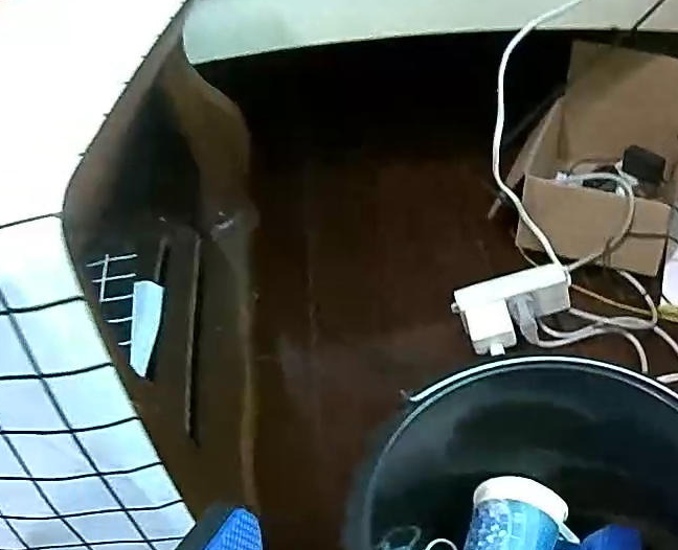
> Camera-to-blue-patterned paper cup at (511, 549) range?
About 38.5 centimetres from the camera.
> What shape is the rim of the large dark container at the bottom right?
Round
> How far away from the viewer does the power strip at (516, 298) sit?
70.6 centimetres, roughly.
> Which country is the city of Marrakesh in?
Morocco
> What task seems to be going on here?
Putting rubbish in a bin
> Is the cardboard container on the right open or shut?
Open
